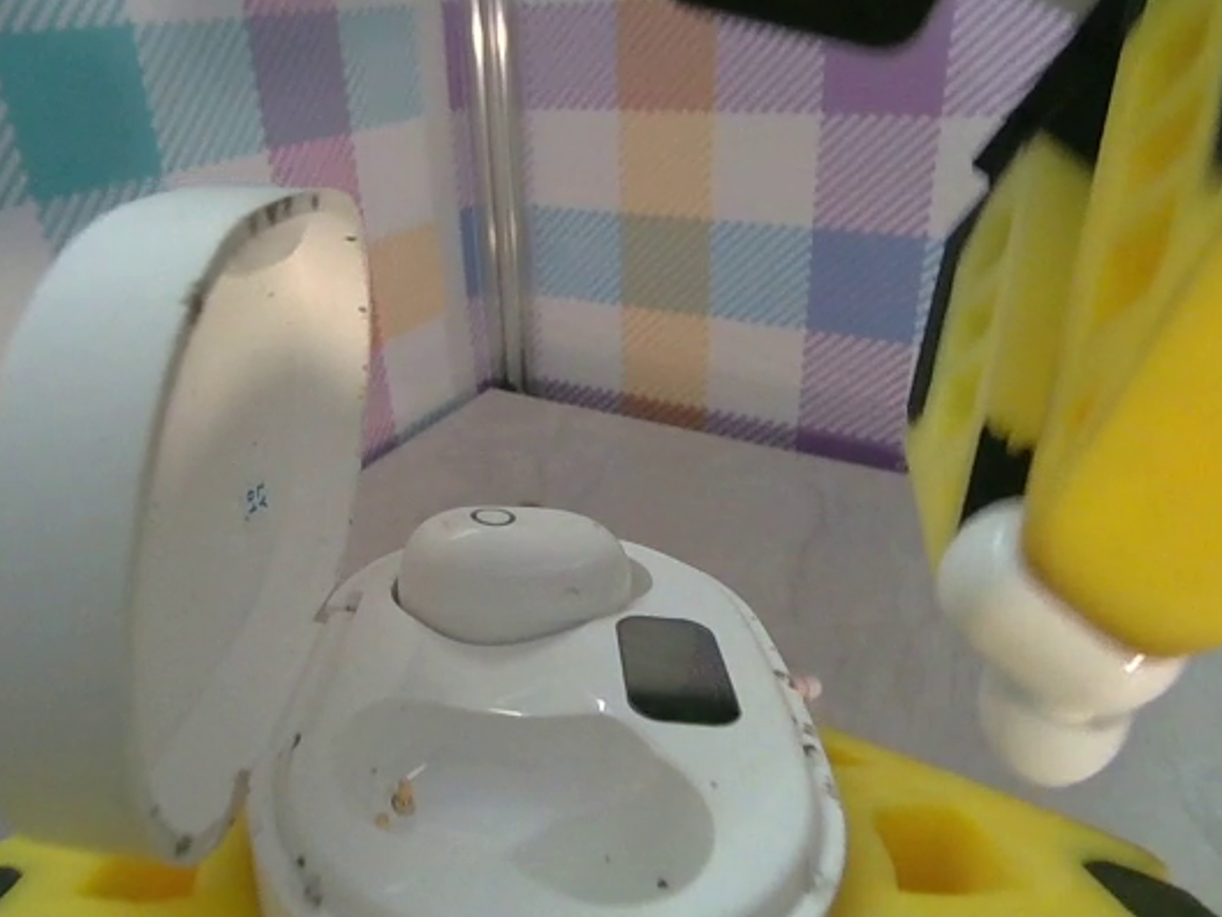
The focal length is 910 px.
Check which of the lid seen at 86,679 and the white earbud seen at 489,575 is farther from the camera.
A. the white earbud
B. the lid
A
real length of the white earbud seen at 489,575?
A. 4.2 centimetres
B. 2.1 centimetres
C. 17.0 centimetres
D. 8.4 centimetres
B
